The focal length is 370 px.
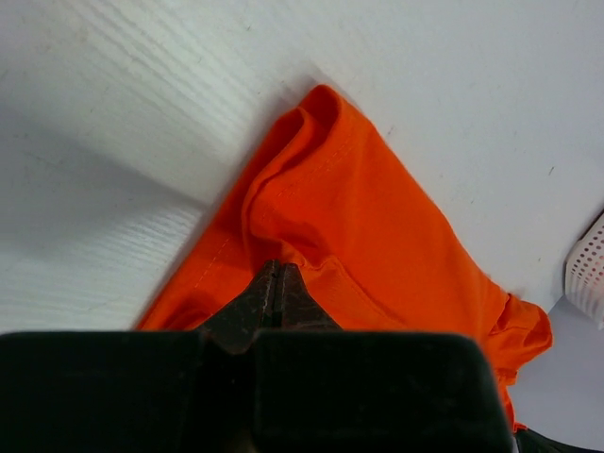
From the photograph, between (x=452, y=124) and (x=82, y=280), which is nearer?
(x=82, y=280)

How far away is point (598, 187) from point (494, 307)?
25.2cm

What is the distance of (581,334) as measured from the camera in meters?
0.817

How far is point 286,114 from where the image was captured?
0.155m

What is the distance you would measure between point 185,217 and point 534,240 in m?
0.473

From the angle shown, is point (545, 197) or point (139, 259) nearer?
point (139, 259)

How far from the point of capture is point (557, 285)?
714mm

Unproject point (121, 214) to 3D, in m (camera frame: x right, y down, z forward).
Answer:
(-0.065, -0.006, 0.137)

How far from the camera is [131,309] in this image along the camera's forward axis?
0.528 feet

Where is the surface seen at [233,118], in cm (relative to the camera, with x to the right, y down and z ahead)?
(-2.4, -4.3, 14.4)

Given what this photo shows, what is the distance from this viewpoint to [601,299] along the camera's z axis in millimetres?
603

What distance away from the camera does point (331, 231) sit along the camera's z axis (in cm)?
19.7

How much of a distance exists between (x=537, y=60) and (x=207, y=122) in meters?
0.244

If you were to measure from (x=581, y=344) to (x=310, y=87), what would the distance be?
3.152ft

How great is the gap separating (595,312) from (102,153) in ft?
2.841

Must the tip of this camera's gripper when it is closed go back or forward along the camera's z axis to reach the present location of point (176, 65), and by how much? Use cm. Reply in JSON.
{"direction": "back", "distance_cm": 2.7}

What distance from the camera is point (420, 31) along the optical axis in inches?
6.98

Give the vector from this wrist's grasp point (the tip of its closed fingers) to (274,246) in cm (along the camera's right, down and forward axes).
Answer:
(-0.4, -0.9, 2.3)

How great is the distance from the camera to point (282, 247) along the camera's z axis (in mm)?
173

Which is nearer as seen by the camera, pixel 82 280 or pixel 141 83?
pixel 141 83

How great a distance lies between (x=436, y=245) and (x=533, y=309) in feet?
1.238

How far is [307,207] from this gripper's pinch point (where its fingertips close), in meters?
0.042

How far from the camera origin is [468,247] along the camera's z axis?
0.349 m

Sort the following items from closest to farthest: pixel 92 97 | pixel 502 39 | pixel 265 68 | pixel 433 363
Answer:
pixel 433 363
pixel 92 97
pixel 265 68
pixel 502 39

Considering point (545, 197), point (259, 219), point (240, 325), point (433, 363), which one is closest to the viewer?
point (433, 363)

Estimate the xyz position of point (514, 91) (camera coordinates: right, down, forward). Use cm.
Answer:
(15.3, -9.7, 25.5)

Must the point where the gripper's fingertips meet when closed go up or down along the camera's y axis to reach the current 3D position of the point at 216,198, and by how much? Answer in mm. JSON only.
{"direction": "up", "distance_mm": 30}
